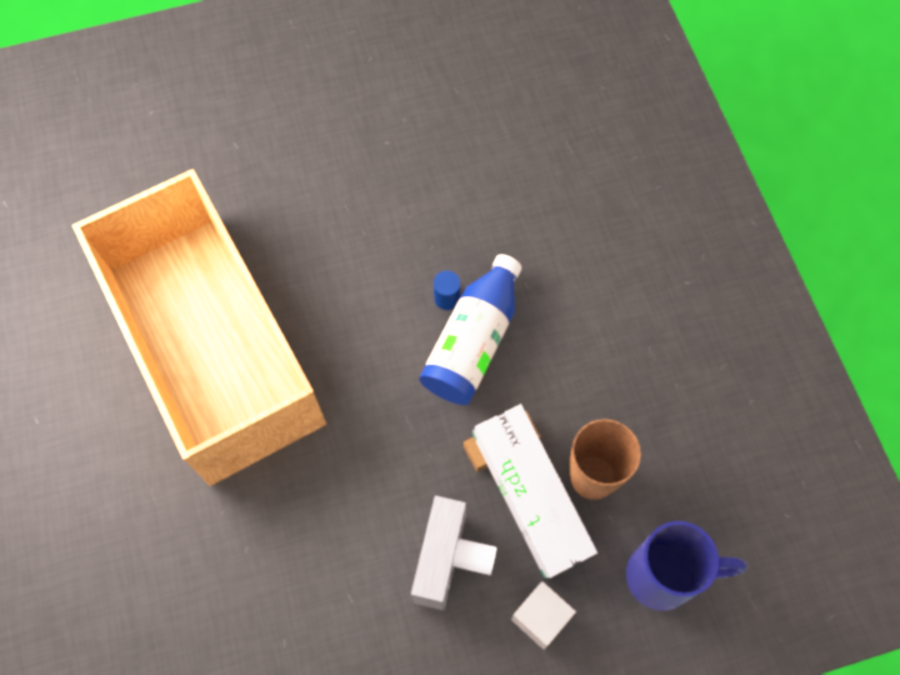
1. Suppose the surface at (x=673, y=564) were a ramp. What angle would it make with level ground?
~0°
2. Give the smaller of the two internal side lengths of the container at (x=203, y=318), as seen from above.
~12.6 cm
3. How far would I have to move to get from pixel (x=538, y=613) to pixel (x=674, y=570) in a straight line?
~15.3 cm
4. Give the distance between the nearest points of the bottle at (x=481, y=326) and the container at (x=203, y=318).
~10.7 cm
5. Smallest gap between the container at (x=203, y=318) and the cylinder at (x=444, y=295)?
~17.0 cm
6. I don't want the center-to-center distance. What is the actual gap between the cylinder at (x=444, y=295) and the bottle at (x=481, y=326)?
~0.5 cm
